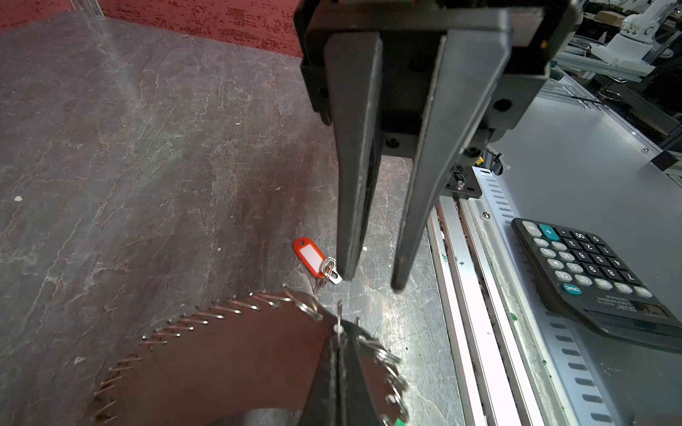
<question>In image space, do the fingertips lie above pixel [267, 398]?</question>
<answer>Yes.</answer>
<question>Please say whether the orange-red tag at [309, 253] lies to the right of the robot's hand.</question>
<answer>no</answer>
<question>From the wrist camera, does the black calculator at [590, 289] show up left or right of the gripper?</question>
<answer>Relative to the gripper, the black calculator at [590, 289] is on the right.</answer>
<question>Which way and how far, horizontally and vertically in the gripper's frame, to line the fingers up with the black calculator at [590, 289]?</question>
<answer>To line the gripper up with the black calculator at [590, 289] in its own frame, it should move 25.1 centimetres right and 8.2 centimetres down.</answer>
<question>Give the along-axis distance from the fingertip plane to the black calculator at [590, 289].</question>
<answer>Along where the gripper points, the separation between its tips and the black calculator at [590, 289] is 11.4 centimetres.</answer>
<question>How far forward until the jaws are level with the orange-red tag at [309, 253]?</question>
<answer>The remaining forward travel before the fingers are even with the orange-red tag at [309, 253] is 13.8 centimetres.</answer>
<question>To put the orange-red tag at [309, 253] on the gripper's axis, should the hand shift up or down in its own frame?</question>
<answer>To aim directly at the orange-red tag at [309, 253], the end effector must shift, in its own frame, down.</answer>
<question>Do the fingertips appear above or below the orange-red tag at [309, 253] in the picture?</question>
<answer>In the picture, the fingertips are below the orange-red tag at [309, 253].</answer>
